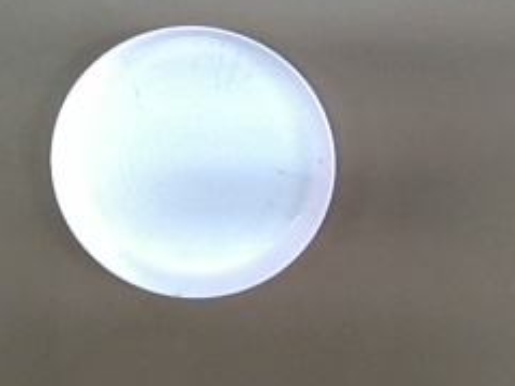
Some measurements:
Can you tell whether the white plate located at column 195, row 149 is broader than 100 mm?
yes
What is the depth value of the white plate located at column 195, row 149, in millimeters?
558
